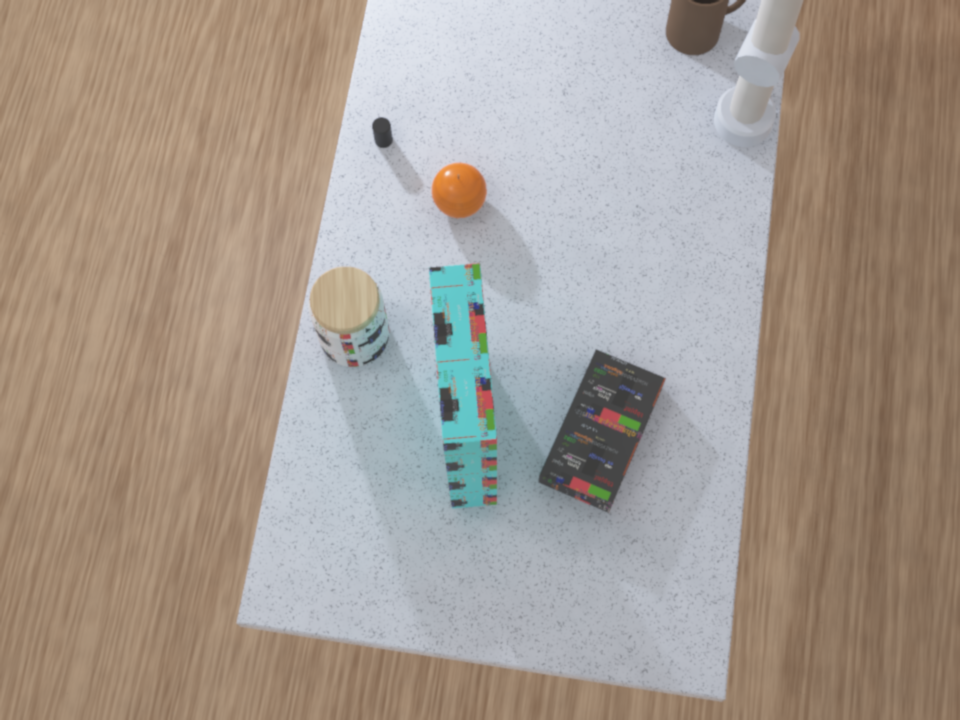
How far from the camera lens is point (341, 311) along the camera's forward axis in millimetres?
1572

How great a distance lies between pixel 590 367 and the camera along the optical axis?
1638 mm

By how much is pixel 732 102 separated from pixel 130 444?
4.570 feet

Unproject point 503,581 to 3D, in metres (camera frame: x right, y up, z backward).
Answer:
(0.027, -0.255, -1.591)

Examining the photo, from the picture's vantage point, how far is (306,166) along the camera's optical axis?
9.167ft

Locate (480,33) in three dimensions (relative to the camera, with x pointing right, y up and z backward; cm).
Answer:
(0.1, 43.2, -183.3)

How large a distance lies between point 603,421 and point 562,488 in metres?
0.092

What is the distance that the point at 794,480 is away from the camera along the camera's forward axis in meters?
2.566

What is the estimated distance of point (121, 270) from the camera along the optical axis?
272.3cm

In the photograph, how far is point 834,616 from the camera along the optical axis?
8.144ft

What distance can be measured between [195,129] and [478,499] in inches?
59.23

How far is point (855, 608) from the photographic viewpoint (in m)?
2.486

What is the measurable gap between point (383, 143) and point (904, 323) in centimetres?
131.9

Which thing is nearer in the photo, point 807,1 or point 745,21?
point 745,21

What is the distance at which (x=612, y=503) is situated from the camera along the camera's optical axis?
1.590 meters

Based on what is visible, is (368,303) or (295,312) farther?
(295,312)

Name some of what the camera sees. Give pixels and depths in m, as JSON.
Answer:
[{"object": "jar", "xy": [349, 316], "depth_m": 1.570}, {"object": "box", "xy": [601, 430], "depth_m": 1.612}]

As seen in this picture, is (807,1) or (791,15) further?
(807,1)
